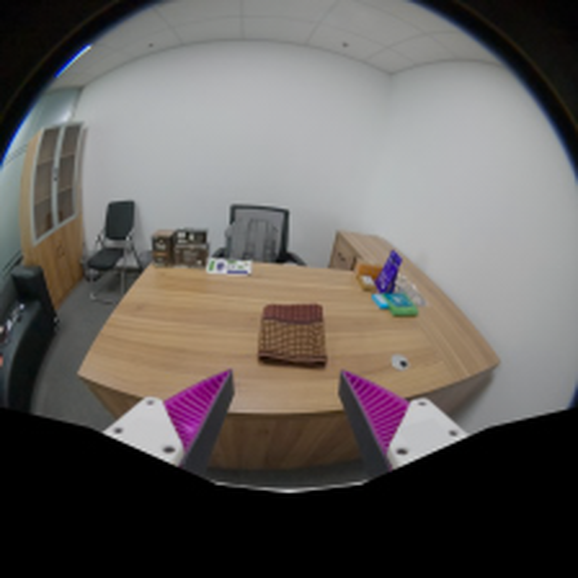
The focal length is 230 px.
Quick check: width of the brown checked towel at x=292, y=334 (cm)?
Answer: 17 cm
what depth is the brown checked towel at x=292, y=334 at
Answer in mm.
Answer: 620 mm
